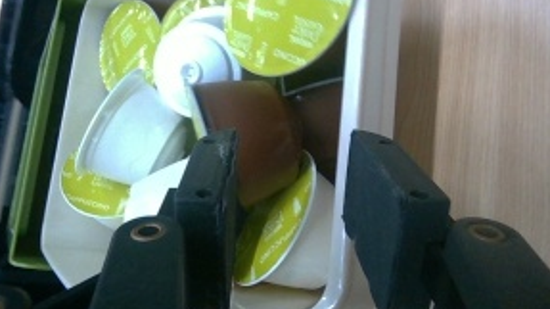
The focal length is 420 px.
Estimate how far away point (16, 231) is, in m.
0.202
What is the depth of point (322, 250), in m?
0.133
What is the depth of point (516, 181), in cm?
13.3
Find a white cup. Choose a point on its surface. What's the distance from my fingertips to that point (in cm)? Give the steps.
Where the fingertips would meet: at (290, 179), depth ~ 11.4 cm
White cup: at (135, 137), depth ~ 16.5 cm
Ahead = object depth - fingertip depth = 16.5 - 11.4 = 5.1 cm
Right of the fingertips ~ -5.7 cm
Down from the fingertips ~ -1.3 cm
Total distance = sqrt(ahead**2 + right**2 + down**2) = sqrt(5.1**2 + (-5.7)**2 + (-1.3)**2) = 7.8 cm
